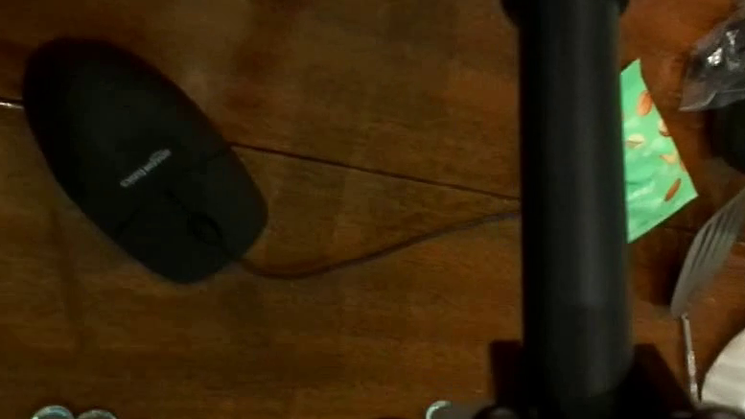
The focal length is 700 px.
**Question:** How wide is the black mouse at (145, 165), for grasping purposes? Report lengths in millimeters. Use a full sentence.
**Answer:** The breadth of the black mouse at (145, 165) is about 59 mm.

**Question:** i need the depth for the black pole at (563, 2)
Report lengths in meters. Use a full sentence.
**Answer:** The black pole at (563, 2) is at a depth of 0.155 m.

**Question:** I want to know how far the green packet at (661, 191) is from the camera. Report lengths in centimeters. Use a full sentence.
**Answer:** Relative to the camera, the green packet at (661, 191) sits at a depth of 39.4 cm.

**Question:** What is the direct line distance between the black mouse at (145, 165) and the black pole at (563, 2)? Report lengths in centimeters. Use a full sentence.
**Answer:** The estimated distance from the black pole at (563, 2) to the black mouse at (145, 165) is 17.7 cm.

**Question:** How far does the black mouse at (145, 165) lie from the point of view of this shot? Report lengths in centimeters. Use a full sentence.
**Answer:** The camera is separated from the black mouse at (145, 165) by 26.5 cm.

